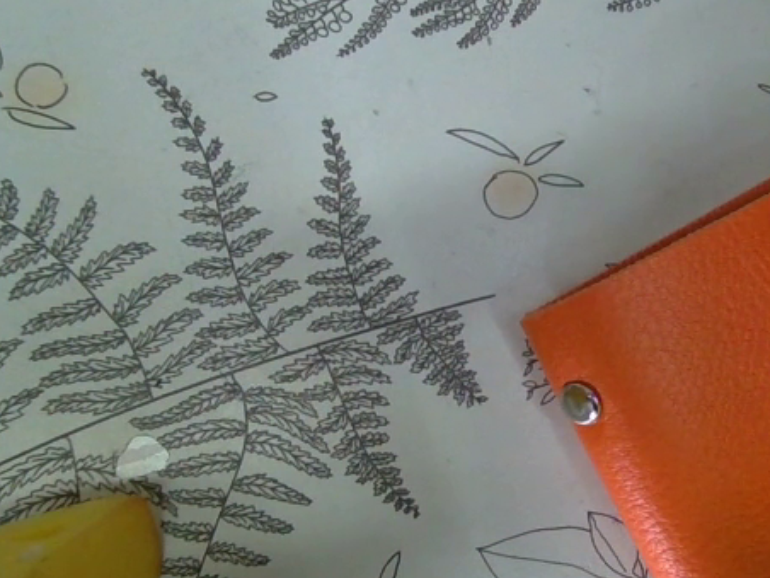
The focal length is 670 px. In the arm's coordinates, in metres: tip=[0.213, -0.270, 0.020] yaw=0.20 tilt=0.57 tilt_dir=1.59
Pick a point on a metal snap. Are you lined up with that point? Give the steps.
Metal snap: pixel (583, 403)
Where the gripper would land: (481, 512)
Gap right in the picture ≈ 0.014 m
Gap up in the picture ≈ 0.017 m
Picture right, in the arm's axes = (cos(yaw), sin(yaw)) = (cos(0.20), sin(0.20)) = (0.980, 0.199)
Picture up, in the arm's axes = (-sin(yaw), cos(yaw)) = (-0.199, 0.980)
Move = gap right × picture right + gap up × picture up = 0.014 × (0.980, 0.199) + 0.017 × (-0.199, 0.980) = (0.010, 0.019) m
Target = tip + move = (0.213, -0.270) + (0.010, 0.019) = (0.223, -0.251) m
Length of the move = √(0.010² + 0.019²) = 0.021 m
Lined up (within 0.02 m)? 0.021 ≥ 0.02, so no
